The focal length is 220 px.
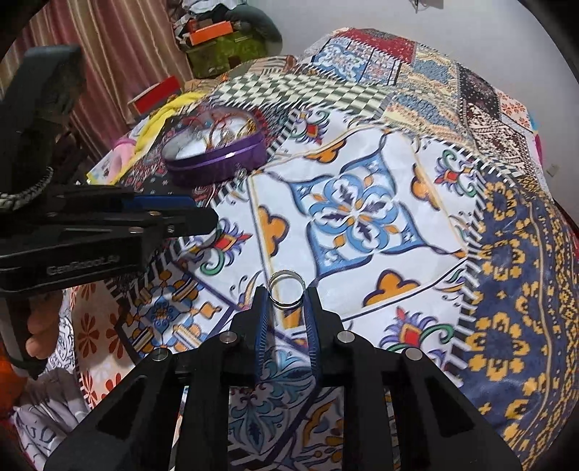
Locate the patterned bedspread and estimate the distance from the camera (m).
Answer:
(362, 217), 0.157 m

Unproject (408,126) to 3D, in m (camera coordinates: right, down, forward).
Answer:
(0.127, -0.113, 0.178)

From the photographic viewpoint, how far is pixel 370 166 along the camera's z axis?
16.7 cm

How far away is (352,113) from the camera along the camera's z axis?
0.191 meters

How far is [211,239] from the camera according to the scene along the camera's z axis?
0.521ft

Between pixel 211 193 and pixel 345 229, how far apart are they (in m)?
0.114

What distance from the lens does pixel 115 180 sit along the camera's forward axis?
0.388m

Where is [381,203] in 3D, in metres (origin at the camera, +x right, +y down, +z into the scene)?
(0.077, -0.028, 0.158)

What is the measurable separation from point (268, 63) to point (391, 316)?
1.122 m

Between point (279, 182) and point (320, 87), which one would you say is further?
point (320, 87)

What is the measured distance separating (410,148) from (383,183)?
4.5 cm

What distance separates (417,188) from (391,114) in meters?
0.100

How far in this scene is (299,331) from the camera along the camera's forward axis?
0.118 meters

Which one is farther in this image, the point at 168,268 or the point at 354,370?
the point at 168,268

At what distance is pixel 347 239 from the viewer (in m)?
0.149

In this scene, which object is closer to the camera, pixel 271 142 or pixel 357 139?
pixel 357 139

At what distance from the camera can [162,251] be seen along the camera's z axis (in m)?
0.152

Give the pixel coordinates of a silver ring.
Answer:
(286, 294)

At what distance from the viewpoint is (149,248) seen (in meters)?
0.092
